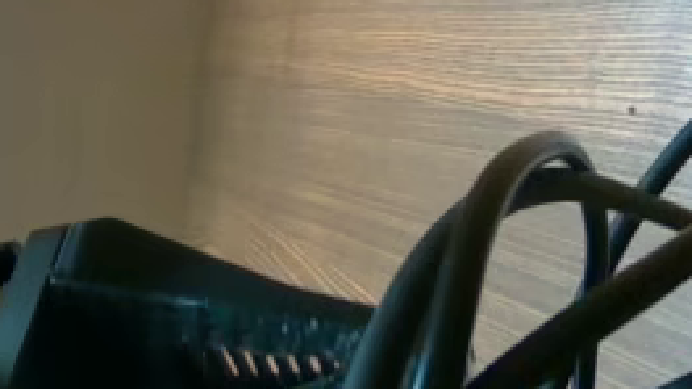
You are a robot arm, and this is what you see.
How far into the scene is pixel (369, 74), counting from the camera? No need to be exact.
0.55 metres.

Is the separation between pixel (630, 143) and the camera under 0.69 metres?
Yep.

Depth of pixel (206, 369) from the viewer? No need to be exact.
0.16 metres.

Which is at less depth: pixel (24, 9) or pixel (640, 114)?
Pixel (640, 114).

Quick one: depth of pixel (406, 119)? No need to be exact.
0.50 metres.

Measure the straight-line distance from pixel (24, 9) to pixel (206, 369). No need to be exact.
0.75 metres.

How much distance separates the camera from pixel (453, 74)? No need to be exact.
0.46 metres.

